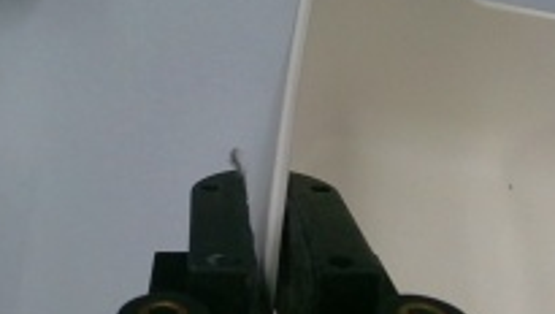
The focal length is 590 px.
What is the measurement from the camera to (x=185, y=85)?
0.26 metres

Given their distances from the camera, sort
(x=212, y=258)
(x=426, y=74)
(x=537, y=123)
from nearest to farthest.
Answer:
1. (x=212, y=258)
2. (x=426, y=74)
3. (x=537, y=123)

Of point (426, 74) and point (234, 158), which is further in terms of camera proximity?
point (234, 158)

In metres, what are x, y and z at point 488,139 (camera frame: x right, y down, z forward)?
(0.083, -0.007, 0.249)

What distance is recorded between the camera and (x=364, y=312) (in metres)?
0.08

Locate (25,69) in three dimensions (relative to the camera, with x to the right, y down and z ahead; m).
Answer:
(-0.110, -0.039, 0.246)

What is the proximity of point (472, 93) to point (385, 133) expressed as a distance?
1.37 inches

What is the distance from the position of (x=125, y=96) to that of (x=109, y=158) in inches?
1.15

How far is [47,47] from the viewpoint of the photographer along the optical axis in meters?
0.25

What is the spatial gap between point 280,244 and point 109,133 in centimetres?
16.8

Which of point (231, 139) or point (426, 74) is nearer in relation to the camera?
point (426, 74)

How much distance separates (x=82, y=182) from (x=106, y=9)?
0.08 m

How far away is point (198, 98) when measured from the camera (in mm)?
255

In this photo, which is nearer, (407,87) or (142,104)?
(407,87)

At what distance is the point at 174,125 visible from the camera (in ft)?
0.82

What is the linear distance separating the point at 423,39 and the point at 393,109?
0.04 m

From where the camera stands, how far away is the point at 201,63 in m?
0.26

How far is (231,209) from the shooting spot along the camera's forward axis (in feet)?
0.31

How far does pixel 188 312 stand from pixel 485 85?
0.600 feet

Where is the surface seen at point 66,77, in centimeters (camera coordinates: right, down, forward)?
(-9.2, -3.5, 24.8)

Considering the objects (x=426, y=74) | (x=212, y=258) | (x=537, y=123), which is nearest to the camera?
(x=212, y=258)

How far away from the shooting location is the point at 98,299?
8.66 inches

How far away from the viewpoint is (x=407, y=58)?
0.702 ft
